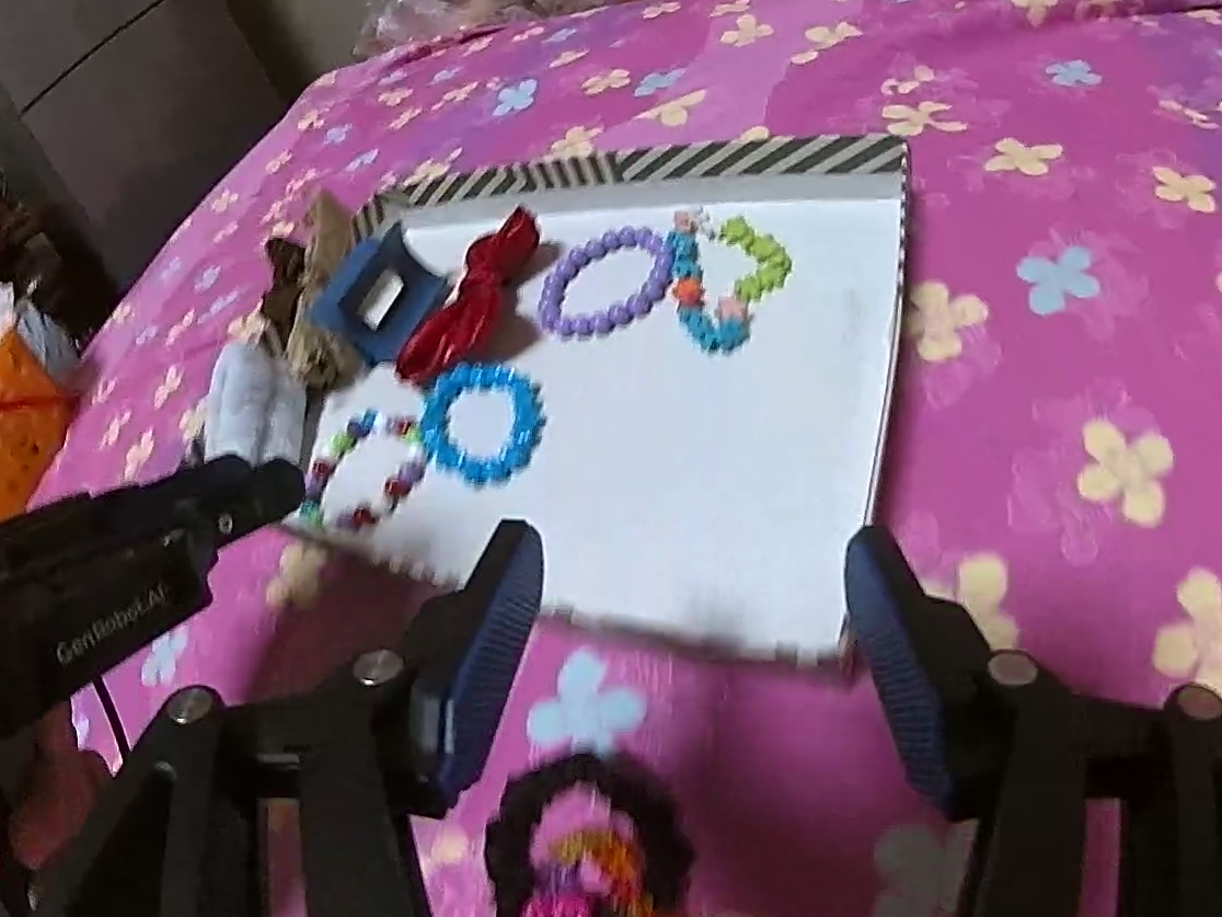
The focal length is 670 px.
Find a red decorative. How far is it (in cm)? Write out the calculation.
Position in the image: (446, 339)
Edges: (419, 383), (531, 214)
Size in the image = √((531 − 419)² + (383 − 214)²) = 203 px
Real size ≈ 9.9 cm
Distance from the camera = focal length × real size ÷ size in the image = 670 × 9.9 ÷ 203 = 32.7 cm
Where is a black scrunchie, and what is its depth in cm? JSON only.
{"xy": [629, 789], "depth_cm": 16.5}
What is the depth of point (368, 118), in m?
0.645
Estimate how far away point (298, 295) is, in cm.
32.7
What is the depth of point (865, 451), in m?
0.221
